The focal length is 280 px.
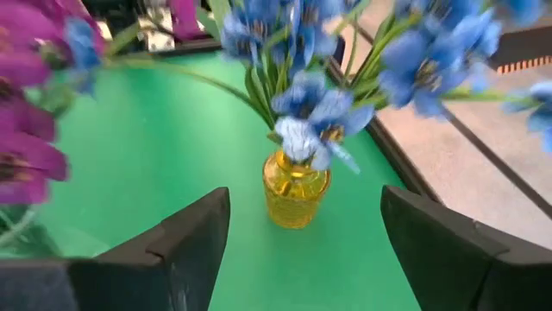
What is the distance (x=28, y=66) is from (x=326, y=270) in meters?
0.296

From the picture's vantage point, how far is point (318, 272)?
0.994 feet

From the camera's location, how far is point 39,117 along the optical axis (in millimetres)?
108

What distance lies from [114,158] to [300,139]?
1.069 ft

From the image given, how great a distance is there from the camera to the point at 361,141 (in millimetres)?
433

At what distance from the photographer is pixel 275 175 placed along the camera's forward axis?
290mm

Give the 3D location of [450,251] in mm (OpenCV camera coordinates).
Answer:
(44, 24, 69)

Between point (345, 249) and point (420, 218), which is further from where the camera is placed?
point (345, 249)

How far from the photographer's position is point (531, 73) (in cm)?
205.4

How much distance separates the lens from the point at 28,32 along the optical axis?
4.60 inches

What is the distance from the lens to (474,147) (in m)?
1.576

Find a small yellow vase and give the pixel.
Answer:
(294, 187)

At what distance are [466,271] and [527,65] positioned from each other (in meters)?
2.892

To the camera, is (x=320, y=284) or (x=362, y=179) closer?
(x=320, y=284)

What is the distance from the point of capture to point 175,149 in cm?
40.7

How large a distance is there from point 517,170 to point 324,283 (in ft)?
5.636

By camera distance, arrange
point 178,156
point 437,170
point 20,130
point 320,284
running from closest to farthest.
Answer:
point 20,130, point 320,284, point 178,156, point 437,170

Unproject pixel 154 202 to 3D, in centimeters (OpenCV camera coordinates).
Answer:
(-15.1, 6.1, 35.0)
